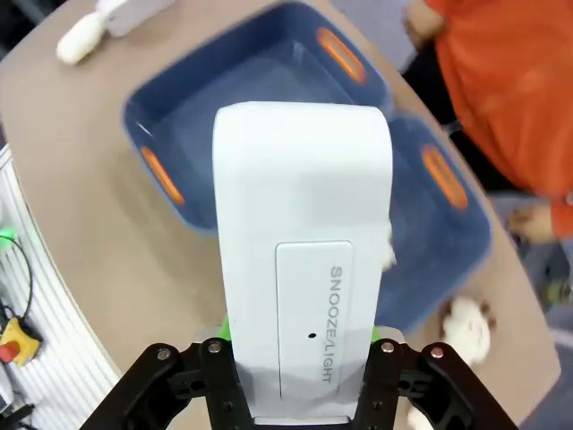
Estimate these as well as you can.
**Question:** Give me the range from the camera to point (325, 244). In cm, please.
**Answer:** About 8.2 centimetres

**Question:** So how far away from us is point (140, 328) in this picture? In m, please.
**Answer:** About 0.398 metres

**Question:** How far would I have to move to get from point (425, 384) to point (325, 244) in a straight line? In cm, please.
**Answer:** About 6.3 centimetres

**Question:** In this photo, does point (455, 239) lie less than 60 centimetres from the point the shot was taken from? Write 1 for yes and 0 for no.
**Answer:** 1

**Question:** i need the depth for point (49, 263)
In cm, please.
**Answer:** About 54.0 centimetres

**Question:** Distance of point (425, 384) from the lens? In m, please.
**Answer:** About 0.093 metres

